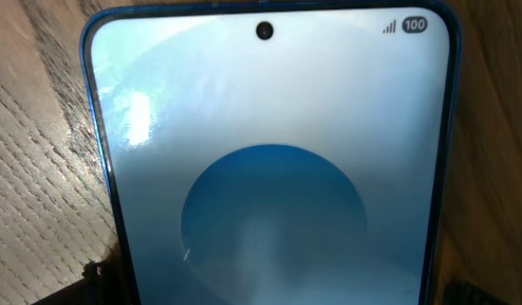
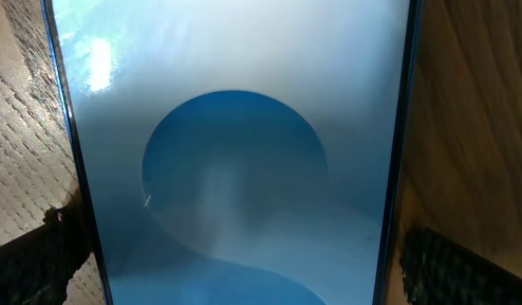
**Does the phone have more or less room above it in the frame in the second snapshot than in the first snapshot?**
less

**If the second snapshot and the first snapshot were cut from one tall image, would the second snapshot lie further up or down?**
down

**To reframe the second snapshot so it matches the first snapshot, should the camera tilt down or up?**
up

